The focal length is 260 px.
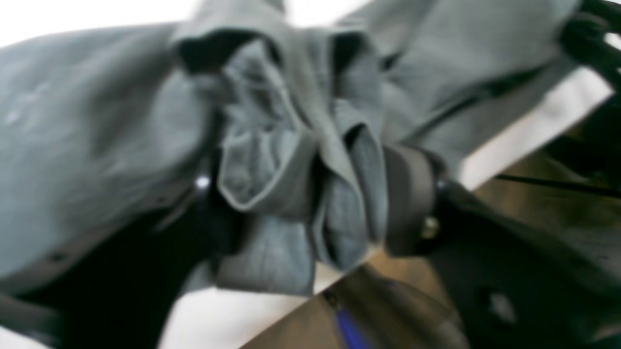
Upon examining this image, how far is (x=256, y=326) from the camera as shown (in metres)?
0.172

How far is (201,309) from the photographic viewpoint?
0.161 meters

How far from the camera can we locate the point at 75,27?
0.118 metres

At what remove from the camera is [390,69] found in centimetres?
13.0

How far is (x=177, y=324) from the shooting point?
0.159 metres

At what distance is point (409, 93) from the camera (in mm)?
133

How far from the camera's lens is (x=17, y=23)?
0.373ft

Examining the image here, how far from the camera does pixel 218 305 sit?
0.163 metres
